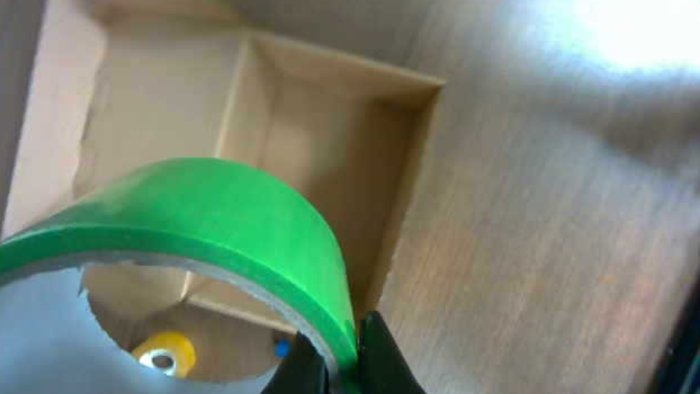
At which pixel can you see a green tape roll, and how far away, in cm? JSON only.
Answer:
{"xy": [212, 209], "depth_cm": 7.6}

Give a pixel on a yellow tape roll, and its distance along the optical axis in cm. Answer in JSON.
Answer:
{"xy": [161, 354], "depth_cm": 34.2}

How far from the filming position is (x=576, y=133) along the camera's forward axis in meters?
0.335

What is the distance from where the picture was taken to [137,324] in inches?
14.08

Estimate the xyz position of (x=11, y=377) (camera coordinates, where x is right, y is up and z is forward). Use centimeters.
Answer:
(-8.7, -4.7, 9.3)

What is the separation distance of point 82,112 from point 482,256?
360 millimetres

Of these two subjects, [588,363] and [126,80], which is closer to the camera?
[126,80]

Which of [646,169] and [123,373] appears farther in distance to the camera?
[646,169]

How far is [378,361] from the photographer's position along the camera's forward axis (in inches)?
2.60

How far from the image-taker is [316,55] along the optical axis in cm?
24.8

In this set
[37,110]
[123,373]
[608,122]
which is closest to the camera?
[123,373]

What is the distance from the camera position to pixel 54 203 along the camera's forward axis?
0.279 meters

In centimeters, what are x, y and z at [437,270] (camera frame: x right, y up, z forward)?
(8.3, -7.0, 34.8)

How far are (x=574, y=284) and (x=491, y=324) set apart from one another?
0.088m

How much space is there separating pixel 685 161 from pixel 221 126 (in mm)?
407

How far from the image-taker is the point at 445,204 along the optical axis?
342 millimetres

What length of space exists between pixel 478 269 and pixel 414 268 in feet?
0.200

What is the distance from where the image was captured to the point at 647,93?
1.085ft

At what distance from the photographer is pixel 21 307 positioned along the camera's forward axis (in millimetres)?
92
